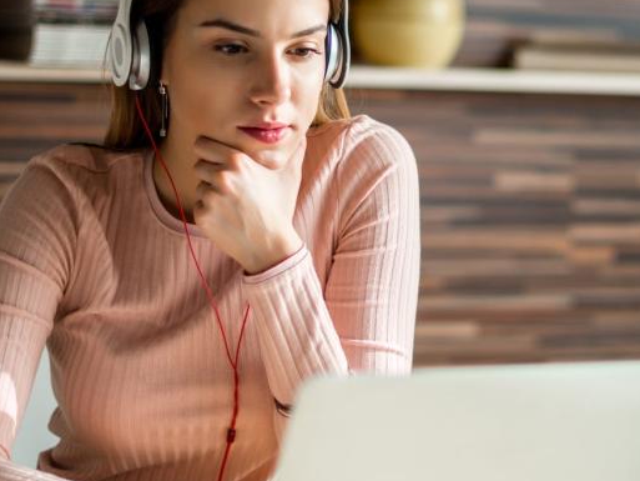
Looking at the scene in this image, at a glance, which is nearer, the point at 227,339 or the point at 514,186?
the point at 227,339

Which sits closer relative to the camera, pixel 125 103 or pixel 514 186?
pixel 125 103

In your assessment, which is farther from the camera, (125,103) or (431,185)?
(431,185)

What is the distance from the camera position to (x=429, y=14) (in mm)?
2543

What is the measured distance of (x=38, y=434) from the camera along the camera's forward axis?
1.74 metres

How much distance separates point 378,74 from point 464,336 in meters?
0.55

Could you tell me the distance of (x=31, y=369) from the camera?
145 cm

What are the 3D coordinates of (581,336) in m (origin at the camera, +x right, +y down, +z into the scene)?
(0.49, 0.18, 2.88)

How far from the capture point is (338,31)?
1.56m

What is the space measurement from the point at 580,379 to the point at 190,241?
0.76 metres

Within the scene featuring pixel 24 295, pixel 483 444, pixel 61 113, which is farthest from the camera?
pixel 61 113

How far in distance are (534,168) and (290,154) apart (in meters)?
1.38

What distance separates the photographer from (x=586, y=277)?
2.87 m

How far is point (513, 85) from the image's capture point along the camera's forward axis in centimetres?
264

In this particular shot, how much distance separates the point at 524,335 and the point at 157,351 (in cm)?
143

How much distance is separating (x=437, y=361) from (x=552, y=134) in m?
0.47

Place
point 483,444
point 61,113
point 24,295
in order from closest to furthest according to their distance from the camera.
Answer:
1. point 483,444
2. point 24,295
3. point 61,113

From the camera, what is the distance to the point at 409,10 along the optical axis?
2537mm

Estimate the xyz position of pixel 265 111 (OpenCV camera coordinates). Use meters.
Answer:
(-0.05, -0.12, 1.46)

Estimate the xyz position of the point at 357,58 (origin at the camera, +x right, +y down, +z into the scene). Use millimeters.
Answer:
(64, -308, 2629)

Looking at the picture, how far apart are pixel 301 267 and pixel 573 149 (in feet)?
5.00

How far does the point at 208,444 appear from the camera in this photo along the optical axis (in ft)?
5.01

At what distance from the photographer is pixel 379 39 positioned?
2555 millimetres
